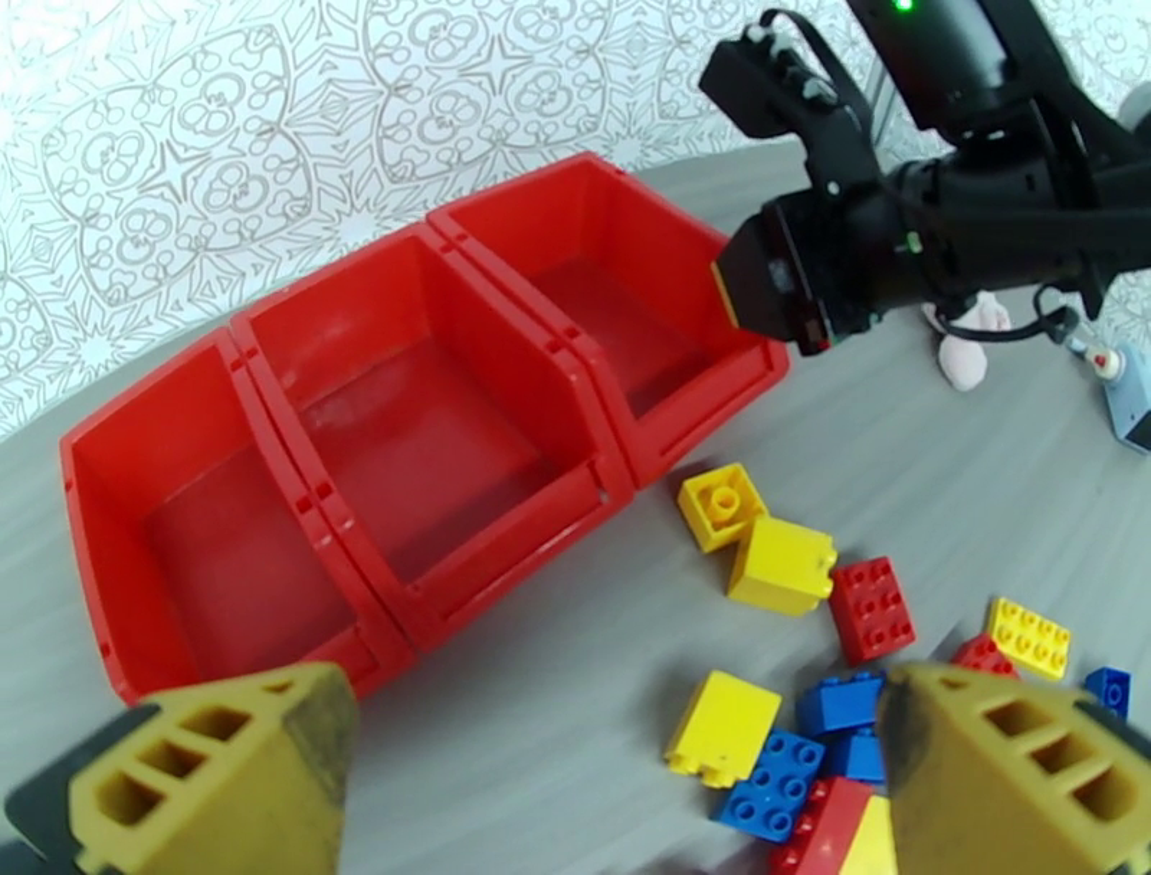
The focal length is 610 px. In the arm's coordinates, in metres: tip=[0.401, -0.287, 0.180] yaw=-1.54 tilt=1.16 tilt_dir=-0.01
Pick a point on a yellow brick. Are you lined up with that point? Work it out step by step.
Yellow brick: pixel (717, 743)
Going straight down, the gripper lands at: (572, 780)
Error right in the picture ≈ 0.054 m
Error up in the picture ≈ 0.011 m
Picture right, in the arm's axes = (cos(yaw), sin(yaw)) = (cos(-1.54), sin(-1.54)) = (0.031, -1.000)
Picture up, in the arm's axes = (-sin(yaw), cos(yaw)) = (1.000, 0.031)
Move = error right * picture right + error up * picture up = 0.054 * (0.031, -1.000) + 0.011 * (1.000, 0.031) = (0.013, -0.054) m
Target = tip + move = (0.401, -0.287) + (0.013, -0.054) = (0.414, -0.341) m
Length of the move = sqrt(0.013^2 + (-0.054)^2) = 0.056 m
Lined up (within 0.02 m)? 0.056 >= 0.02, so no
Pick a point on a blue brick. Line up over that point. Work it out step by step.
Blue brick: pixel (761, 806)
Going straight down, the gripper lands at: (572, 780)
Error right in the picture ≈ 0.075 m
Error up in the picture ≈ -0.018 m
Picture right, in the arm's axes = (cos(yaw), sin(yaw)) = (cos(-1.54), sin(-1.54)) = (0.031, -1.000)
Picture up, in the arm's axes = (-sin(yaw), cos(yaw)) = (1.000, 0.031)
Move = error right * picture right + error up * picture up = 0.075 * (0.031, -1.000) + (-0.018) * (1.000, 0.031) = (-0.016, -0.076) m
Target = tip + move = (0.401, -0.287) + (-0.016, -0.076) = (0.385, -0.363) m
Length of the move = sqrt((-0.016)^2 + (-0.076)^2) = 0.078 m
Already lined up (within 0.02 m)? 0.078 >= 0.02, so no
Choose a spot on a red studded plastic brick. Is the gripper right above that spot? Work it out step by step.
Red studded plastic brick: pixel (872, 620)
Going straight down, the gripper lands at: (572, 780)
Error right in the picture ≈ 0.139 m
Error up in the picture ≈ 0.064 m
Picture right, in the arm's axes = (cos(yaw), sin(yaw)) = (cos(-1.54), sin(-1.54)) = (0.031, -1.000)
Picture up, in the arm's axes = (-sin(yaw), cos(yaw)) = (1.000, 0.031)
Move = error right * picture right + error up * picture up = 0.139 * (0.031, -1.000) + 0.064 * (1.000, 0.031) = (0.068, -0.137) m
Target = tip + move = (0.401, -0.287) + (0.068, -0.137) = (0.469, -0.424) m
Length of the move = sqrt(0.068^2 + (-0.137)^2) = 0.153 m
Lined up (within 0.02 m)? 0.153 >= 0.02, so no
